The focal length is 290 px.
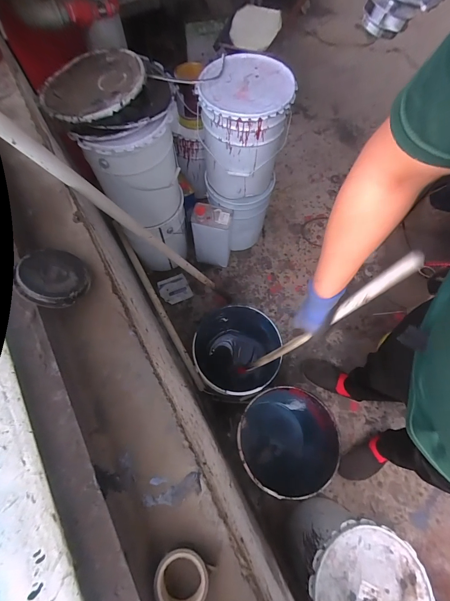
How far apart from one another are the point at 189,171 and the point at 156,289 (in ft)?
1.997

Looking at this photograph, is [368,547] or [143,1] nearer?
[368,547]

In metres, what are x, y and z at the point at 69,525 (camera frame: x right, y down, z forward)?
(-0.143, 0.207, 0.271)

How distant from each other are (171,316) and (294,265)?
2.140 feet

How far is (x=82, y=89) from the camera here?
810 millimetres

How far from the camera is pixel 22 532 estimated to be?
0.224m

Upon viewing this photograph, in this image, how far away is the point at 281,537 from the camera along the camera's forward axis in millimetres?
909

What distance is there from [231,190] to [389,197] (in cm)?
83.6

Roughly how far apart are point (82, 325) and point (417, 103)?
0.419m

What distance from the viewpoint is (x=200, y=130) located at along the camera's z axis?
4.249ft

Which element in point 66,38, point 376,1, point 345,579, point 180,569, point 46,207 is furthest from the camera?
point 66,38

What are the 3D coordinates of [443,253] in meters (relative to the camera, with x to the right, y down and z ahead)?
(1.169, -0.254, 1.576)

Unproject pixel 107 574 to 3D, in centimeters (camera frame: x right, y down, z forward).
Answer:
(-10.4, 24.2, 26.0)

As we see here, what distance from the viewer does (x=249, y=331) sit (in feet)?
3.814

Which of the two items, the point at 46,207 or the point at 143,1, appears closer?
the point at 46,207

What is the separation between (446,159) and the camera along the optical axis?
0.261 meters

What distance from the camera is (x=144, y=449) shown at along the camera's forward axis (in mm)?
331

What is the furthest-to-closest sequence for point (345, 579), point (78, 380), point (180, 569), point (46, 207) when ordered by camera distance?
1. point (345, 579)
2. point (46, 207)
3. point (78, 380)
4. point (180, 569)

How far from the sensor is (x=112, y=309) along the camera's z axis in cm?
38.6

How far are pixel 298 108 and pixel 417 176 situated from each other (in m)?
1.884

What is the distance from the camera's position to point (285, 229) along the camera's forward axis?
1.560 metres

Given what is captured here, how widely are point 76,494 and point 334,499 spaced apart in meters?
1.106

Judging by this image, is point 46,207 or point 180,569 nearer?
point 180,569
